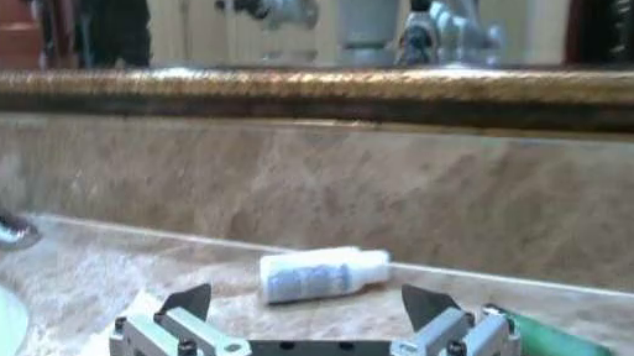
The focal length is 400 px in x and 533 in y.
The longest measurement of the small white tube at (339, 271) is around 5.4 inches.
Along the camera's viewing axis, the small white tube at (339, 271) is 16.8 inches out.
